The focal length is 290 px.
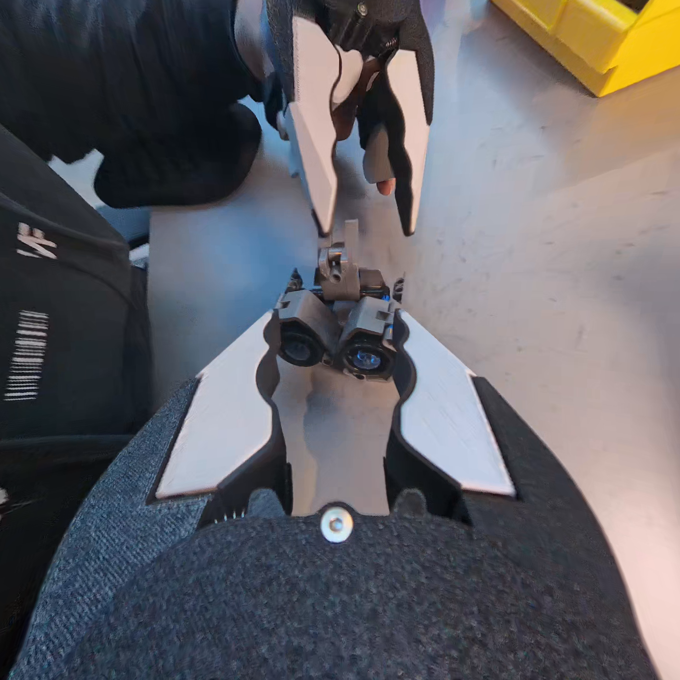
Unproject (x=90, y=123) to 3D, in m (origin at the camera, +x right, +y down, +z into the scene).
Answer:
(-0.228, -0.198, 0.261)

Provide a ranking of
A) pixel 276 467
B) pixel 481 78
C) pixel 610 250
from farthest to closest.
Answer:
pixel 481 78
pixel 610 250
pixel 276 467

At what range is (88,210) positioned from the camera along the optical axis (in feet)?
0.670

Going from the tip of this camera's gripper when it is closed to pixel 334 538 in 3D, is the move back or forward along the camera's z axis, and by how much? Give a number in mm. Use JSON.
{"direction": "back", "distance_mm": 101}

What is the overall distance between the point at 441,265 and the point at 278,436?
18.5cm

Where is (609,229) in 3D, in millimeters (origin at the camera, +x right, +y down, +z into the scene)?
(187, -77, 198)

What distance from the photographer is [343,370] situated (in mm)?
178

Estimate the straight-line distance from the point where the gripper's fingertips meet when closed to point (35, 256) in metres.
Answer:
0.169

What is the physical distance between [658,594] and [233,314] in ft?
0.965

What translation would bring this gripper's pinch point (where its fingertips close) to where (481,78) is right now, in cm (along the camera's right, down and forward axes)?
(13.2, -23.0, 11.4)

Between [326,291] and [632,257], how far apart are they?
8.05 inches

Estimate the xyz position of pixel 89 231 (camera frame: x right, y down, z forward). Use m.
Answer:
(-0.168, -0.073, 0.192)

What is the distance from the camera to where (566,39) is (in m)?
0.223

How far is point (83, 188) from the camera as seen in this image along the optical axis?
0.334 m

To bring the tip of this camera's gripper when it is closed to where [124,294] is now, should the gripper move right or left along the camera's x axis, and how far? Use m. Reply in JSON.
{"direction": "left", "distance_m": 0.146}

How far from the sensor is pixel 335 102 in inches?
7.43

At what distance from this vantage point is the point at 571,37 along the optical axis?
21.9 cm

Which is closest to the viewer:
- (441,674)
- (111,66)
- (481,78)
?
(441,674)

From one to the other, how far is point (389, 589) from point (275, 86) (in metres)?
0.264

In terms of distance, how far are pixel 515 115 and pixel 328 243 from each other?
22.3 centimetres

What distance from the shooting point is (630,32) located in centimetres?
18.5

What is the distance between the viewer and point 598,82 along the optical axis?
228 millimetres

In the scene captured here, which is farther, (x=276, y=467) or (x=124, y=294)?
(x=124, y=294)

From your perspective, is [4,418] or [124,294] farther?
[124,294]

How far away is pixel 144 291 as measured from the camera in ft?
0.824

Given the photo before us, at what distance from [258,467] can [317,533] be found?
0.076ft
